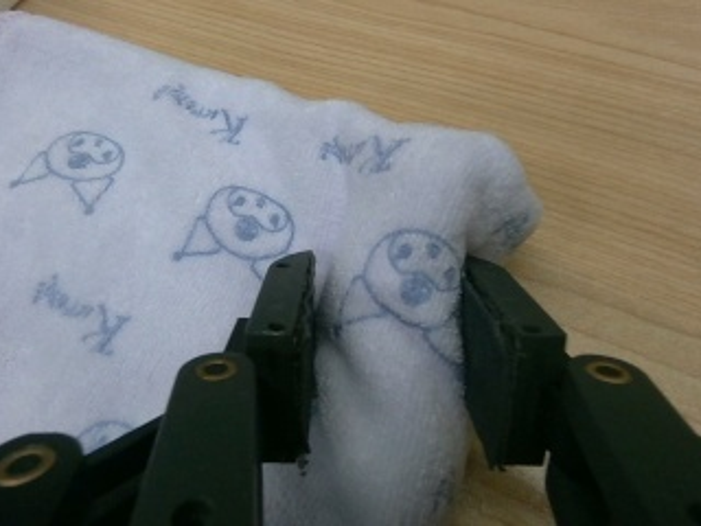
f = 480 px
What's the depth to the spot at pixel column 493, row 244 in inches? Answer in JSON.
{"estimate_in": 3.7}
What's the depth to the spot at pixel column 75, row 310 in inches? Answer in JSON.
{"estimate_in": 4.1}
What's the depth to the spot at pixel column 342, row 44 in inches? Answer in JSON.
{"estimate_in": 6.6}
